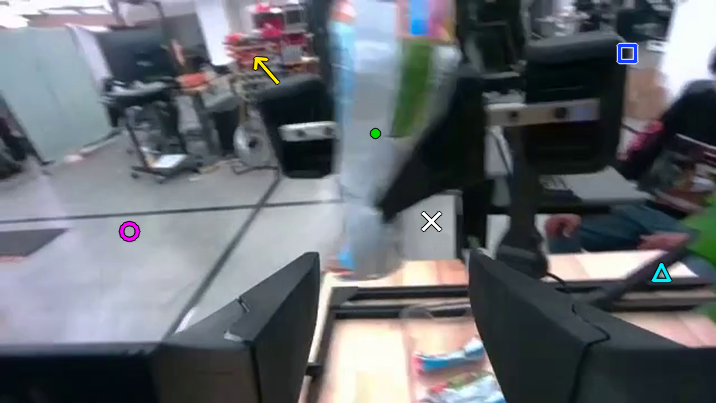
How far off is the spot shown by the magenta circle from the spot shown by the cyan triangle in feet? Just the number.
11.5

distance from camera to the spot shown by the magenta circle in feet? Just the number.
10.1

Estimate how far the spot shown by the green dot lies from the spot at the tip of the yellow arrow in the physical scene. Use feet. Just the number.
17.1

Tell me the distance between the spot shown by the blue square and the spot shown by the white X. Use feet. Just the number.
8.3

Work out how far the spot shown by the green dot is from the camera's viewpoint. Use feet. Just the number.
0.4

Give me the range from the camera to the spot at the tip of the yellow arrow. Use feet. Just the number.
15.6

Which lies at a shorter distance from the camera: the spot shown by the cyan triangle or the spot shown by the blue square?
spot shown by the blue square

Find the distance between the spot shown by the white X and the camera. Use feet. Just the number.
8.6

